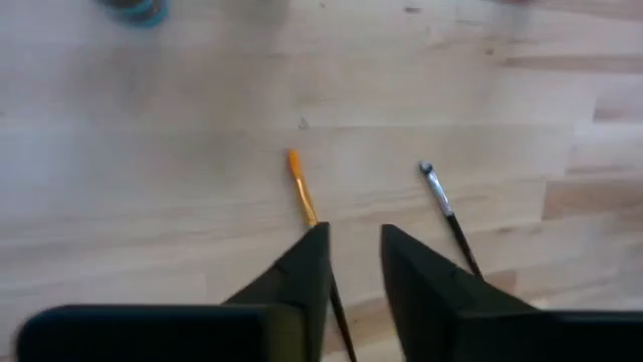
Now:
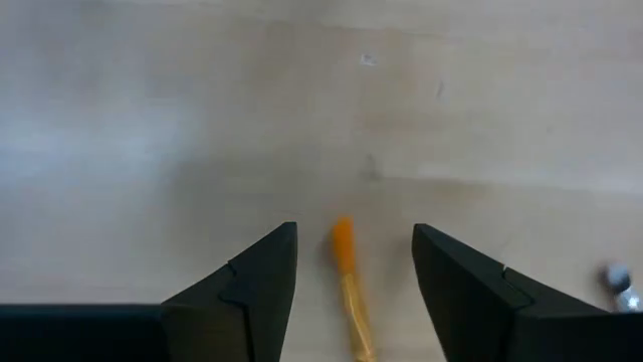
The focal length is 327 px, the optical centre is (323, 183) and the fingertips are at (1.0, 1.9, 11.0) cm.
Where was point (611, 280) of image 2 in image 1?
[424, 168]
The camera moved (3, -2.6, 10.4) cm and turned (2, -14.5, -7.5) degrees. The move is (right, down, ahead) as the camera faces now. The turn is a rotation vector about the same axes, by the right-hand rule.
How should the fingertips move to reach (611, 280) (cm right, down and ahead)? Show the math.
In image 1: (424, 168)
Lens distortion: small
Corrected for the turn = (424, 168) rotated by (-2, 14.5, 7.5) degrees = (525, 199)
Shift in x = 525 − 611 = -86 px
Pixels from centre = 525 − 323 = 202 px
Depth = (focal length × move right − pixels from centre × move ahead) ÷ shift = (327 × 3 − 202 × 10.4) ÷ (-86) = (981 − 2100.8) ÷ (-86) = -1119.8 ÷ (-86) = 13.0 cm
Right of the camera ≈ 11.6 cm
Down from the camera ≈ 3.9 cm
From the fingertips = (right, down, depth) − fingertips = (11.6, 3.9, 13.0) − (1.0, 1.9, 11.0) = (10.6, 2.0, 2.0) cm
Between the fingers? no
